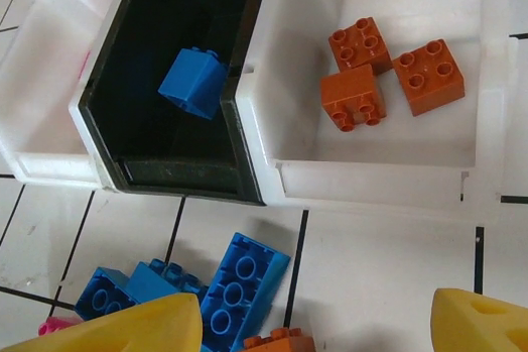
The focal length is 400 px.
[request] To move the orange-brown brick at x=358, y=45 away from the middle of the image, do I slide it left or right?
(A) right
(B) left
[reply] (A) right
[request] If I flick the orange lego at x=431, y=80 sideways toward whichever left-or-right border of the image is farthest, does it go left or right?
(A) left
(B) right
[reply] (A) left
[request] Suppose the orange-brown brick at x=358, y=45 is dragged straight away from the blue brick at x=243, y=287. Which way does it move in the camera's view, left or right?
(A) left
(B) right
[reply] (B) right
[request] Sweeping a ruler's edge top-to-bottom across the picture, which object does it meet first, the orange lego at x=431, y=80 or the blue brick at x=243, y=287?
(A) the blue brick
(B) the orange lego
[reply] (B) the orange lego
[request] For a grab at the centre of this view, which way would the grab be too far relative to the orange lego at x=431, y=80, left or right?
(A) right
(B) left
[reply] (B) left
